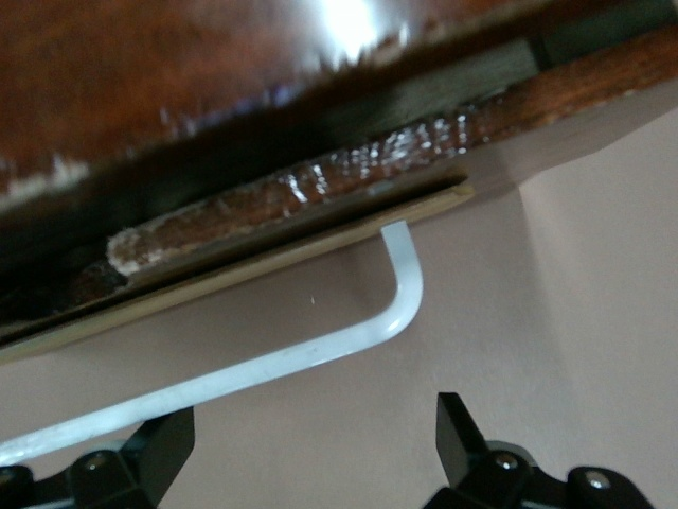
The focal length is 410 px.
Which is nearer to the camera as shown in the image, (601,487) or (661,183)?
(601,487)

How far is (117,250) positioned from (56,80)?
3.4 cm

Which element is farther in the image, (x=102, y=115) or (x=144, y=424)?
(x=144, y=424)

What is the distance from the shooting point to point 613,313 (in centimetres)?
25.2

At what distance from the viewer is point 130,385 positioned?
0.281 m

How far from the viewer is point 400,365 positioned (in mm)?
263

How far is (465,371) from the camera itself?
258 mm

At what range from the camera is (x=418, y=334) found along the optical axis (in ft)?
0.864

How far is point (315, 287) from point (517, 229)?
0.136 meters

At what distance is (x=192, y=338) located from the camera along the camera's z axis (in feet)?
0.914

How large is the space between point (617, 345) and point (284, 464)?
22.2cm

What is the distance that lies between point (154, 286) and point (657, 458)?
294 mm

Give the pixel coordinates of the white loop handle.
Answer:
(394,308)

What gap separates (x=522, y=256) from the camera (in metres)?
0.260

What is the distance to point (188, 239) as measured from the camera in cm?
8.5

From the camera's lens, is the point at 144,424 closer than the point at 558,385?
Yes

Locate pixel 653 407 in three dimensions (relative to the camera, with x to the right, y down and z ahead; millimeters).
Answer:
(187, 90, 245)

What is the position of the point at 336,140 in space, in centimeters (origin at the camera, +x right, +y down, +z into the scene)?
(-0.1, -2.2, 7.7)
